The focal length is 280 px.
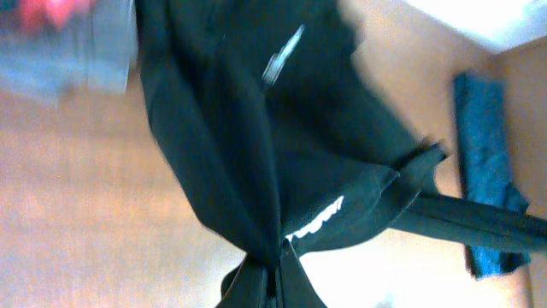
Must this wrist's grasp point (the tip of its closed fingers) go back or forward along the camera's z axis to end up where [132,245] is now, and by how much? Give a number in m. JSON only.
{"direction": "forward", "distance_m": 0.187}

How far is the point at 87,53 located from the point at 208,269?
252 millimetres

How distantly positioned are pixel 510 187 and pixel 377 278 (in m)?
0.598

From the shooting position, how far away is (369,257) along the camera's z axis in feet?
1.511

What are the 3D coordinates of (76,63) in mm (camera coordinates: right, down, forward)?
(-178, -82, 247)

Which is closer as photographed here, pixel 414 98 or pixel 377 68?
pixel 377 68

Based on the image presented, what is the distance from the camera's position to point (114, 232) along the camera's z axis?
27.6 cm

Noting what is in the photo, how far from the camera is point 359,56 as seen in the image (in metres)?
0.511

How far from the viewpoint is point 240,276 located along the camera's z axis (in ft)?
0.220

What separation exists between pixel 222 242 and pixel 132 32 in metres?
0.243

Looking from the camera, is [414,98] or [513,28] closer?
[414,98]

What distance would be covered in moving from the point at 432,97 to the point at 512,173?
42.6cm

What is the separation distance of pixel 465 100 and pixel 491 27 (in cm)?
26.4

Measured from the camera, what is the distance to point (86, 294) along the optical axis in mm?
257

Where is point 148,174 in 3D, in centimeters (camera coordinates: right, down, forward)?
(-13.7, 2.1, 29.9)

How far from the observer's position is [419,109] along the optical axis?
0.595m

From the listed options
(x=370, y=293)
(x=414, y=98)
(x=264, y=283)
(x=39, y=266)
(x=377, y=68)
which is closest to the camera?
(x=264, y=283)

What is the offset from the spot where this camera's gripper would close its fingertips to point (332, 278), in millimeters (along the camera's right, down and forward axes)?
(86, 151, 317)

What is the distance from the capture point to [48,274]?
245 mm

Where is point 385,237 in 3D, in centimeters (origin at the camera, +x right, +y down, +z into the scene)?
(19.4, 14.5, 48.6)

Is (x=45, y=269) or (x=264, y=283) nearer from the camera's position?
(x=264, y=283)

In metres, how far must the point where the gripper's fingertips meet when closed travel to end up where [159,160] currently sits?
0.248

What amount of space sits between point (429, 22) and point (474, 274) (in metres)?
0.600

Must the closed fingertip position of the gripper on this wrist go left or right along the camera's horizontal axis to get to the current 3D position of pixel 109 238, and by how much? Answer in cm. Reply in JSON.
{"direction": "left", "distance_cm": 16.2}

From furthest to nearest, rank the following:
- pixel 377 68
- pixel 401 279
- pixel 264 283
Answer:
pixel 377 68 → pixel 401 279 → pixel 264 283

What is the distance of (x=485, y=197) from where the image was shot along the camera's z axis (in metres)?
0.689

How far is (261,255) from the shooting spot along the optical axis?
7.8cm
